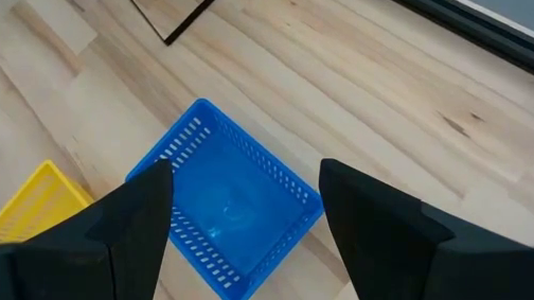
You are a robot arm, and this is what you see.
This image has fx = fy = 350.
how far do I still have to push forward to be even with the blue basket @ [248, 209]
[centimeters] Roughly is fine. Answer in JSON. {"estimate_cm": 19}
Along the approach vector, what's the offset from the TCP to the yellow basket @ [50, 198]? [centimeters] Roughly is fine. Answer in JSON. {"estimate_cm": 23}
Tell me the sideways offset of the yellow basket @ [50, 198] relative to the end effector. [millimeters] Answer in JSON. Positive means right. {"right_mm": -199}
